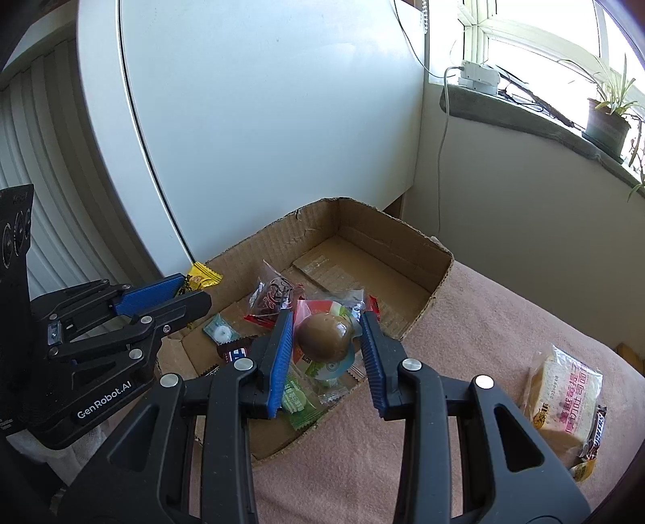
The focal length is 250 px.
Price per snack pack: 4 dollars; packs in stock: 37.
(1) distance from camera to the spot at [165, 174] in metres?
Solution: 0.195 m.
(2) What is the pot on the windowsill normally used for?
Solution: Growing a plant
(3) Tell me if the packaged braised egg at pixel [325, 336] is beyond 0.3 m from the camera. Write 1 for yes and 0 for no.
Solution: 0
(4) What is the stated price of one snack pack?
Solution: 4 dollars
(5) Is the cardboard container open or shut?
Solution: The cardboard container is open at the top.
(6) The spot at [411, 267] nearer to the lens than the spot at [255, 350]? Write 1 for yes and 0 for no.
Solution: 0
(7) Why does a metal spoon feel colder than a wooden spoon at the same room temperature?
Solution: Metal conducts heat away from the hand faster than wood does.
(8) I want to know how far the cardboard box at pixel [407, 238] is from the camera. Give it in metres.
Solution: 0.252 m.
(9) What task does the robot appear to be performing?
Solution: The robot appears to be picking up or placing packaged snacks in a cardboard box.
